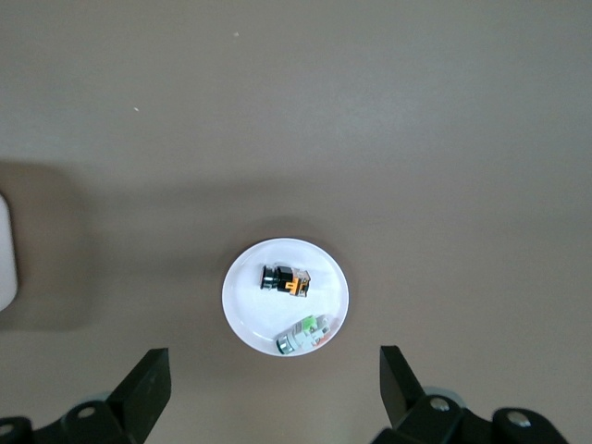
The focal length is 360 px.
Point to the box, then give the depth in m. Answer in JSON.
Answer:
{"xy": [5, 251], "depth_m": 0.499}

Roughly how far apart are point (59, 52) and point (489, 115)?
581 mm

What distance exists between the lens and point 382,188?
50.4cm

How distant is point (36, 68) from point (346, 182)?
0.444 meters

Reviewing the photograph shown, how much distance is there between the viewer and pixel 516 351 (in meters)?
0.556

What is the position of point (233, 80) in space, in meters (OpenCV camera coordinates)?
(-0.086, -0.191, 0.475)

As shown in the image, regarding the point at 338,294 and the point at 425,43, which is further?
the point at 338,294

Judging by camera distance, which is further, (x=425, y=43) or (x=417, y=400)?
(x=425, y=43)

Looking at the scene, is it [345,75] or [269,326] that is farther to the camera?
[269,326]

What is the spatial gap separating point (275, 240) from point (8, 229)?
38.3cm

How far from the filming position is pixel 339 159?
496 millimetres

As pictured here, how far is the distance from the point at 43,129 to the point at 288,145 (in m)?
0.339

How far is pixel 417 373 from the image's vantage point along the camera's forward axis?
56.5 cm

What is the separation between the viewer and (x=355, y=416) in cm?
58.3

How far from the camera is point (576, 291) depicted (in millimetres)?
534

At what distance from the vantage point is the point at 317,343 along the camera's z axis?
52.7cm

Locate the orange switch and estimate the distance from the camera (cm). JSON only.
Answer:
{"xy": [285, 280], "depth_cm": 49.3}

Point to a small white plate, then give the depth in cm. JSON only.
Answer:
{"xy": [248, 315], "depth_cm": 54.2}

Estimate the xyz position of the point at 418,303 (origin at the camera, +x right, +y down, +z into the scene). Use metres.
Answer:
(0.182, 0.122, 0.540)

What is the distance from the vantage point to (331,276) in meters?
0.527
